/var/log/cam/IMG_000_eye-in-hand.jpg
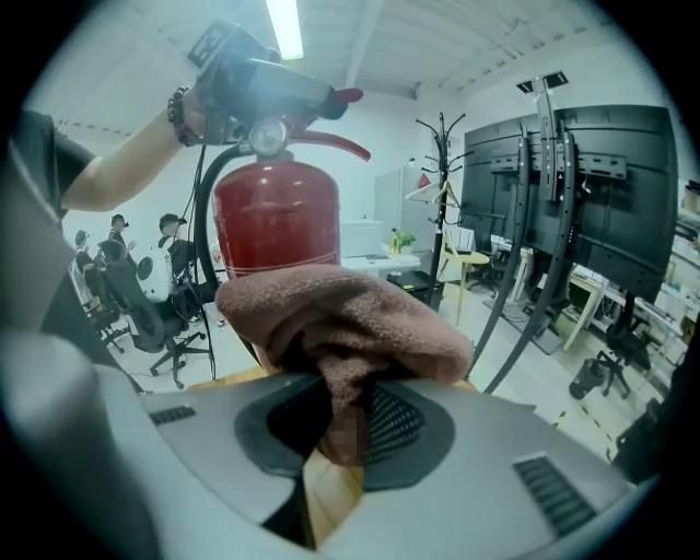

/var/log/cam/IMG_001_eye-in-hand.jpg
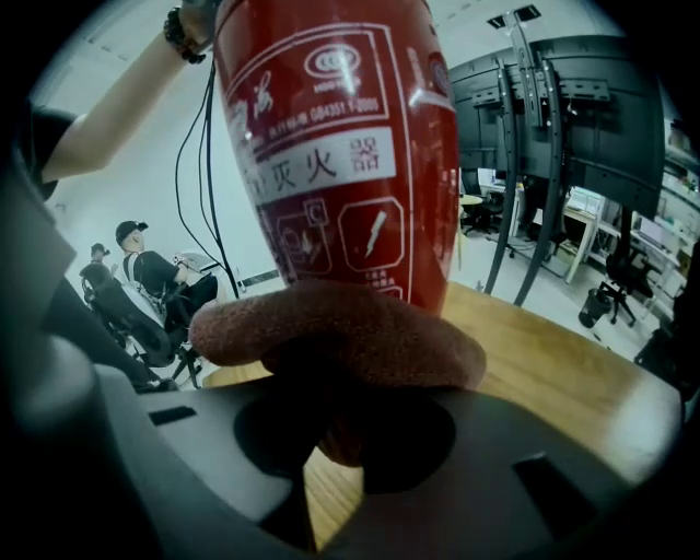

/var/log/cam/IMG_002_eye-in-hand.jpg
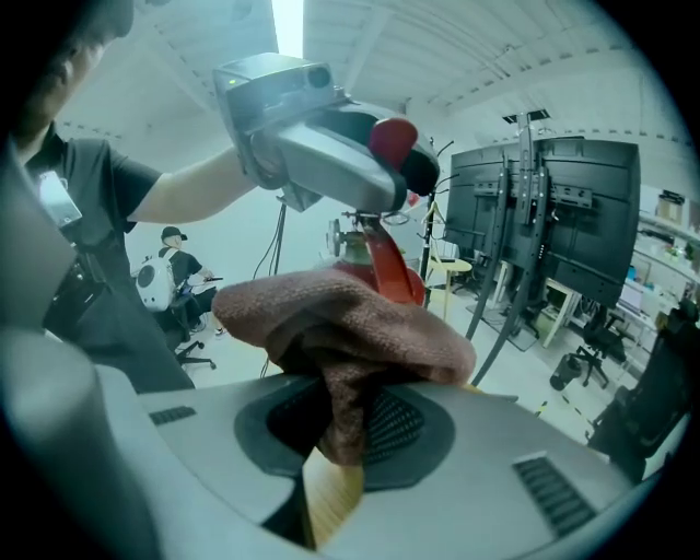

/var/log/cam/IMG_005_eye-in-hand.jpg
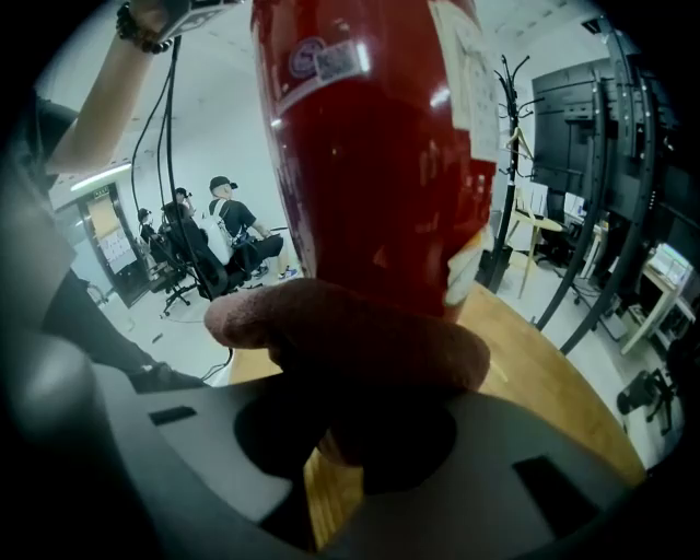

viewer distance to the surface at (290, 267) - 2.1 m
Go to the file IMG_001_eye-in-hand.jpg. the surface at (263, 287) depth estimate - 2.1 m
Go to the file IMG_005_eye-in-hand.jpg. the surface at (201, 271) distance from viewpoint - 1.1 m
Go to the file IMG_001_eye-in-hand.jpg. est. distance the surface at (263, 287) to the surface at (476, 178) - 3.7 m
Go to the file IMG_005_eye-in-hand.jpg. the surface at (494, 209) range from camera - 1.2 m
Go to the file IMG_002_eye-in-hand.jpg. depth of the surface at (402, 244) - 1.8 m
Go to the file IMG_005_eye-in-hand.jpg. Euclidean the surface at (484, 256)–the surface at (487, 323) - 1.1 m
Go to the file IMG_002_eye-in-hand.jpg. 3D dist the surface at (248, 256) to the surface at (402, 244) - 2.0 m
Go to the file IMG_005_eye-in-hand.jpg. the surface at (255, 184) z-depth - 1.9 m
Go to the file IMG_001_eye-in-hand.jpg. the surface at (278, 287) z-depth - 2.1 m
